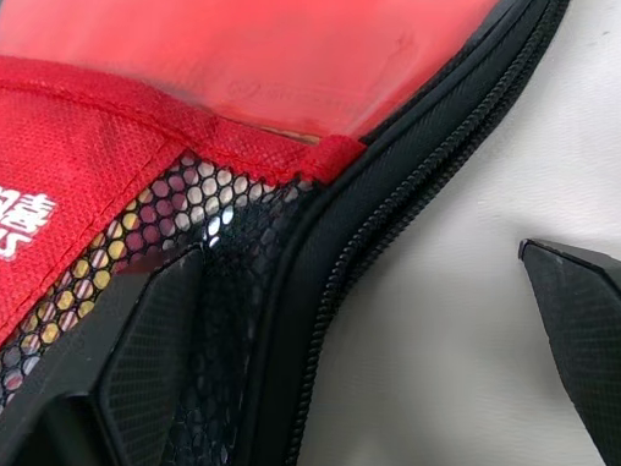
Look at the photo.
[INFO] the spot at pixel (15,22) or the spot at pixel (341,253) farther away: spot at pixel (15,22)
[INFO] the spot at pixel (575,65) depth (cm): 11.3
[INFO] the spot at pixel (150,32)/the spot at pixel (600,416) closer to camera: spot at pixel (600,416)
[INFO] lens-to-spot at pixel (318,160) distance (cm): 9.1
